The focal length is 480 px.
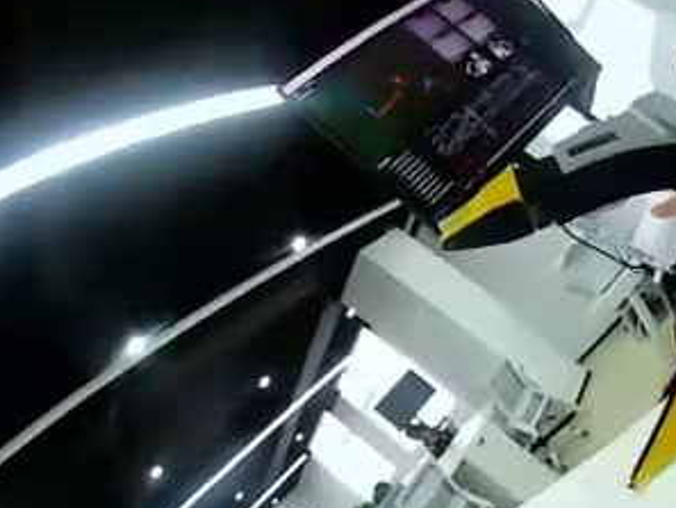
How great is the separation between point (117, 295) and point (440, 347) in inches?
118.76

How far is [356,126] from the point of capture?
1.073 meters

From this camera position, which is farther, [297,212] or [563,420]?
[297,212]

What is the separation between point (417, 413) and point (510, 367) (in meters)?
1.109

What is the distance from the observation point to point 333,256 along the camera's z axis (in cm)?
496.6

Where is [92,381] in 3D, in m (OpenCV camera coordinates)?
(-1.651, 0.760, 2.831)

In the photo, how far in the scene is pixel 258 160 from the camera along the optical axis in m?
3.516

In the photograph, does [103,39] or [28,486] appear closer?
[103,39]

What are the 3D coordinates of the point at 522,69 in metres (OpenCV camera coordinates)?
(0.400, -0.439, 0.986)

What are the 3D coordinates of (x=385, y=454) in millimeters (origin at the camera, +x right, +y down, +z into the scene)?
(546, 2269, 5135)

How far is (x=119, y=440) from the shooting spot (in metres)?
3.601

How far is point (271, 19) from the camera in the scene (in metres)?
2.737

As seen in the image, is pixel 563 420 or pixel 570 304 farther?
pixel 570 304

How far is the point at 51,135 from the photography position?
208.6 cm

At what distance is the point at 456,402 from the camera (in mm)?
4640

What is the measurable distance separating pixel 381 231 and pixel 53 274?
11.824 feet

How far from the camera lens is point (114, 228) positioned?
9.270 ft

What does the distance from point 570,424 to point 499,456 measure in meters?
0.973

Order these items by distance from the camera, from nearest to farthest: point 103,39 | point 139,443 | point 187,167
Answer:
point 103,39 → point 187,167 → point 139,443

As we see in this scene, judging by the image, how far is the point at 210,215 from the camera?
11.231 ft

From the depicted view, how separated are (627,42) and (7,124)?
440.9cm

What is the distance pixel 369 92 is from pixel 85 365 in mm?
2913

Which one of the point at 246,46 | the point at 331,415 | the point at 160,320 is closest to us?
the point at 246,46
